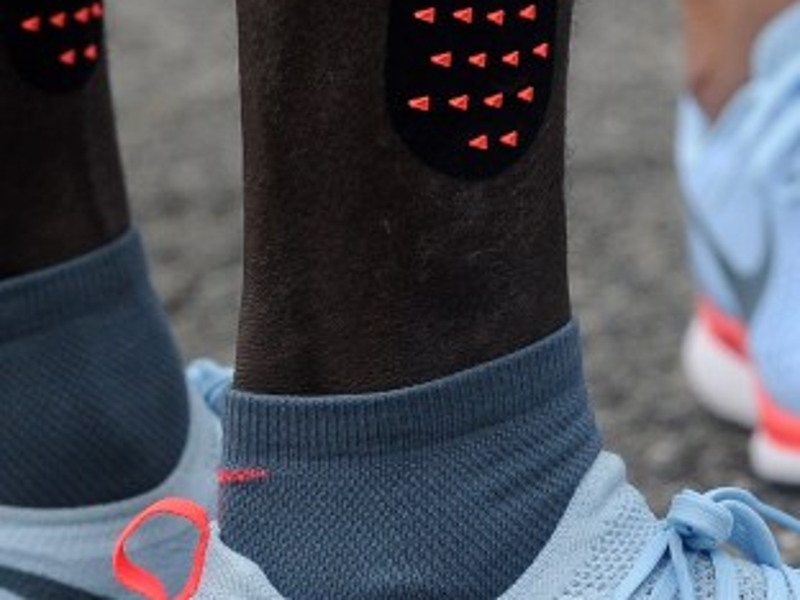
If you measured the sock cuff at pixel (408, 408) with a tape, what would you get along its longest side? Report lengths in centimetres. 7.8
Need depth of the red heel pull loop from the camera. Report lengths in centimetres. 82.1
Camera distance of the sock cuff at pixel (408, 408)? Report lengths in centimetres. 76.8
